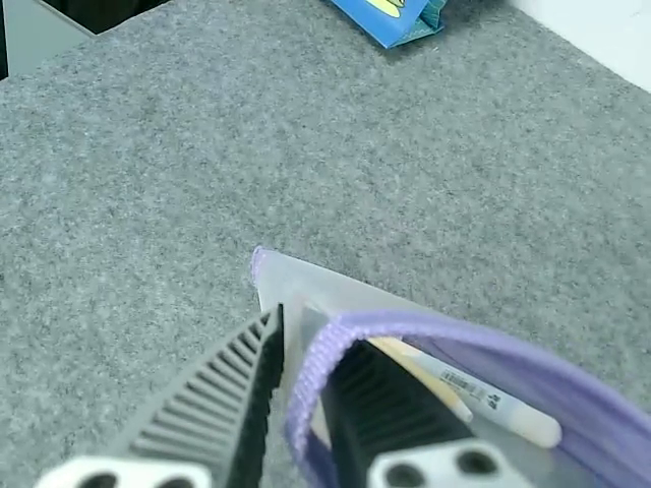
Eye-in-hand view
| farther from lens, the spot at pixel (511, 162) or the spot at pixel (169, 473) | the spot at pixel (511, 162) |
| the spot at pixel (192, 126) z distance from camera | 14.7in |
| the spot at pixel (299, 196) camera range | 13.8in |
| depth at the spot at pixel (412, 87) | 16.2in |
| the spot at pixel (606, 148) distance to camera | 15.6in |
